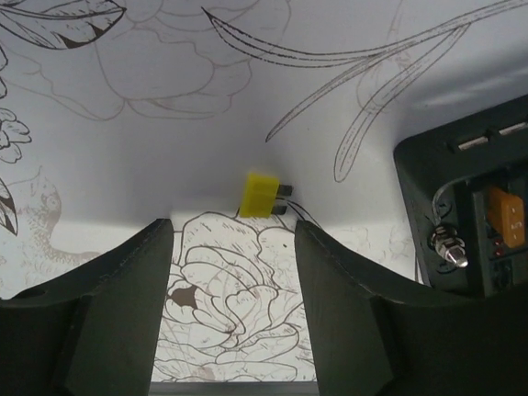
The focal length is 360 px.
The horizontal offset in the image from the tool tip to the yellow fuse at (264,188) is 17 mm to the right.
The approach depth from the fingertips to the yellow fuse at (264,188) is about 7 mm.
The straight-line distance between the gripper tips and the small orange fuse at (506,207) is 98 mm.
